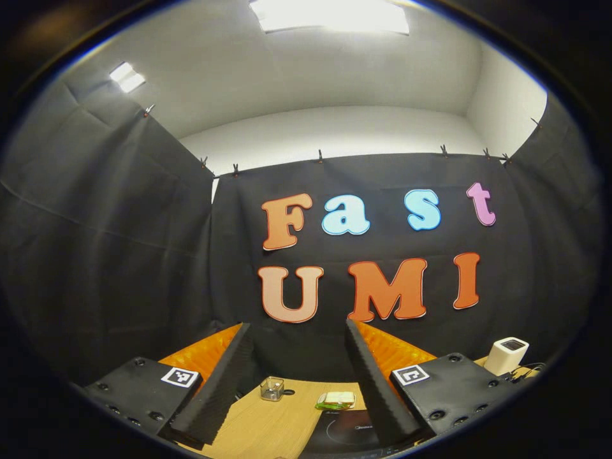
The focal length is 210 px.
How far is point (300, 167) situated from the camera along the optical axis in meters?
1.101

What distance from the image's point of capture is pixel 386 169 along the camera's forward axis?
3.167 ft

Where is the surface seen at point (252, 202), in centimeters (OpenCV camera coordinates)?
(-29.7, -17.1, 109.2)

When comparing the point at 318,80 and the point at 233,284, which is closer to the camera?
the point at 233,284

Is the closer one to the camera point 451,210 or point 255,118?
point 451,210

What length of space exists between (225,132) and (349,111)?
1.606 m

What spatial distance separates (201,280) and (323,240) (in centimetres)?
63.3

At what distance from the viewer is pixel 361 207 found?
0.932 m

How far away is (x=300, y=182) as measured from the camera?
1.067 meters

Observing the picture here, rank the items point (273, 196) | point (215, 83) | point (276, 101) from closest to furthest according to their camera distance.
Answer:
point (273, 196) < point (215, 83) < point (276, 101)

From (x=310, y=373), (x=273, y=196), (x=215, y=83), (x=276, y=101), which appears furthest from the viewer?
(x=276, y=101)

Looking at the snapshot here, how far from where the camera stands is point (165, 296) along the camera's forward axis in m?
0.625

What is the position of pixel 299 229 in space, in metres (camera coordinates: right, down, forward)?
(-0.032, 0.002, 0.986)

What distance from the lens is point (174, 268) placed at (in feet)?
2.355

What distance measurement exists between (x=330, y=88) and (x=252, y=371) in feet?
9.683

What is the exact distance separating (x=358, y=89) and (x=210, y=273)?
8.398 ft

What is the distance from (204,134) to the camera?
7.660 ft

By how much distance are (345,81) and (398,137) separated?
0.948 metres

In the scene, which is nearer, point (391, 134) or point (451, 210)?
point (451, 210)

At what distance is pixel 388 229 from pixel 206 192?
39.01 inches

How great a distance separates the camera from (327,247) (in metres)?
0.922

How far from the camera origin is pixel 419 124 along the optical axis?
1.828 metres

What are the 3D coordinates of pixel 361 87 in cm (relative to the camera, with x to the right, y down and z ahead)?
(68.9, -187.8, 176.1)
